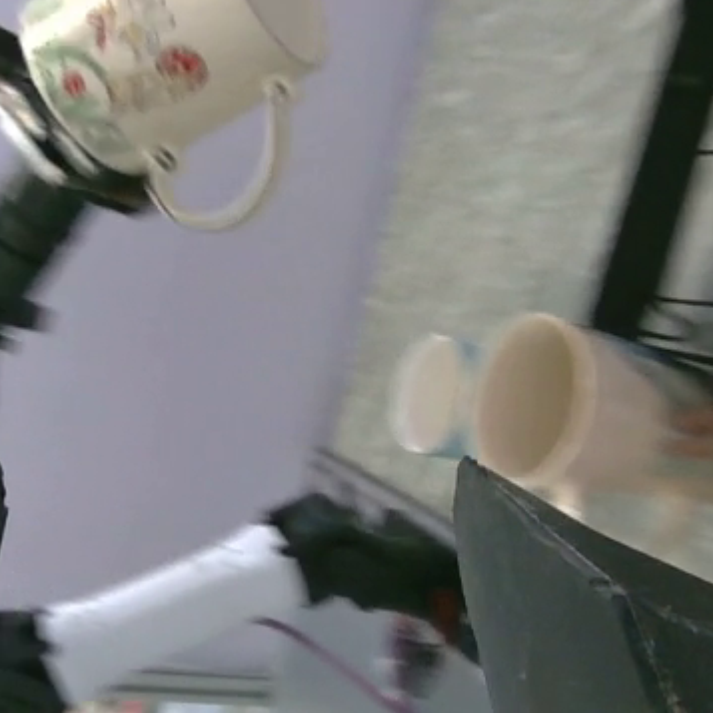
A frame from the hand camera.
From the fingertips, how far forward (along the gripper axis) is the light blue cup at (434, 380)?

27.3cm

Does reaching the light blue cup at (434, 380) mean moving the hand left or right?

right

